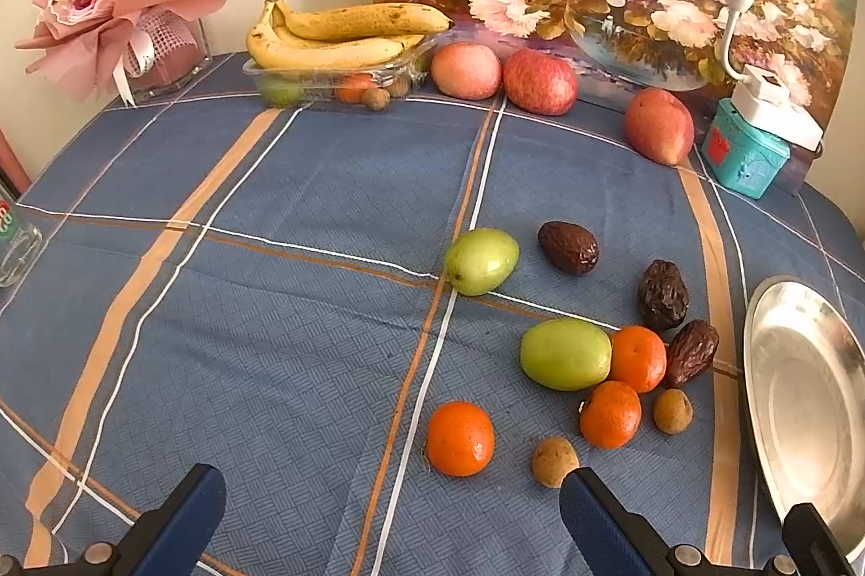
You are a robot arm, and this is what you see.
Would a person facing the camera need to reach to their right to get the dark wrinkled date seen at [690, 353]?
no
The gripper is over the dark wrinkled date and must go to the tangerine seen at [460, 436]. Which way across the image should it move, left or right?
left
From the camera's own point of view, is the green fruit seen at [566, 353] toward its right or left?
right
